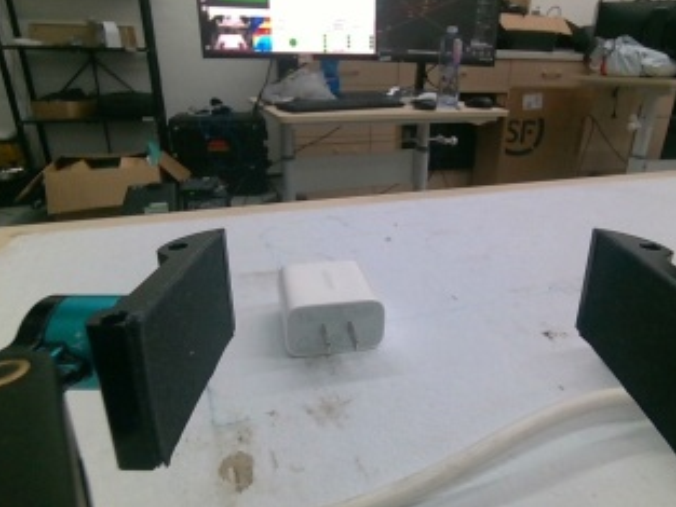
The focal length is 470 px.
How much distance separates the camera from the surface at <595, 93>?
About 260 cm
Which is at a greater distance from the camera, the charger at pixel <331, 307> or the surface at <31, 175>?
The surface at <31, 175>
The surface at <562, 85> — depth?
About 259 cm
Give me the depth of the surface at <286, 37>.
About 158 cm
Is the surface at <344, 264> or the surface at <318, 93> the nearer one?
The surface at <344, 264>
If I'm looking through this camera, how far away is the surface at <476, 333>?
About 24 cm
